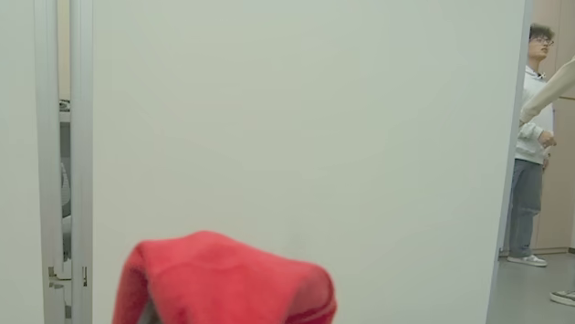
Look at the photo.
**Question:** I'm trying to figure out if point [491, 20] or point [558, 6] is closer to the camera. Which?
**Answer:** Point [491, 20].

**Question:** From the camera, how far is point [127, 203]?
**Answer:** ~73.1 centimetres.

**Question:** Along the viewing direction, how far away is point [246, 132]?
**Answer:** ~84.8 centimetres.

**Question:** Say how far point [246, 132] is from point [558, 6].
**Answer:** ~368.7 centimetres.

**Question:** what's the real distance point [491, 20] to point [127, 203]
**Answer:** ~91.2 centimetres.

**Question:** what is distance of point [350, 97] to the camera
**Answer:** ~96.4 centimetres.

**Question:** Quick one: depth of point [339, 19]?
**Answer:** ~94.8 centimetres.

